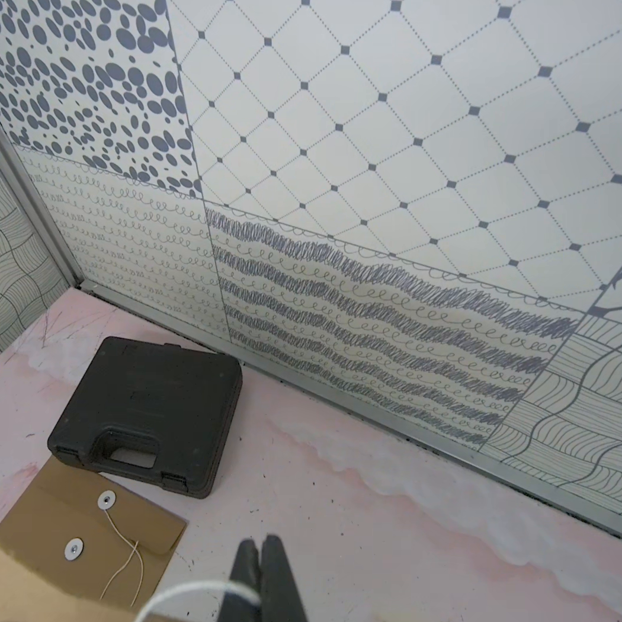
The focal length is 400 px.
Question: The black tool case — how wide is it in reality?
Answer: Approx. 23.6 centimeters

